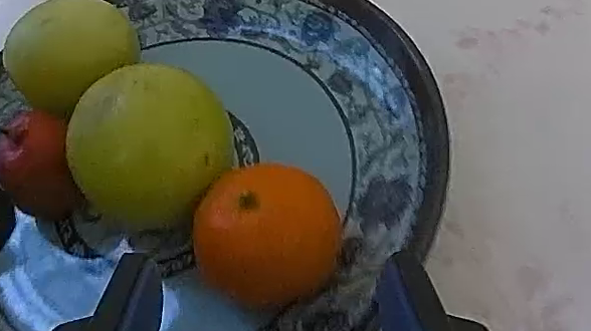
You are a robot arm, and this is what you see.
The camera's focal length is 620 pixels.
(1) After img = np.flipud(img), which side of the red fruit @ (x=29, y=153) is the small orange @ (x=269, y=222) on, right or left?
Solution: right
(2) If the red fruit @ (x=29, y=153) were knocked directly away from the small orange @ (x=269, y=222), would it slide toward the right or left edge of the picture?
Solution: left
